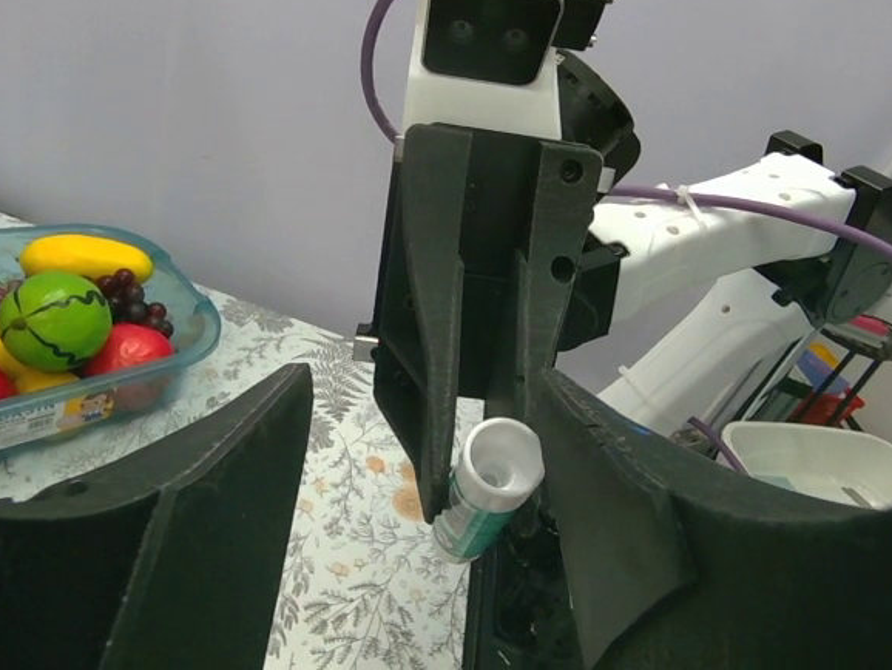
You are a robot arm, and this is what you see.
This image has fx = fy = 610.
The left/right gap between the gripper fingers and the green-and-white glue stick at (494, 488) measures 1.8 cm right.
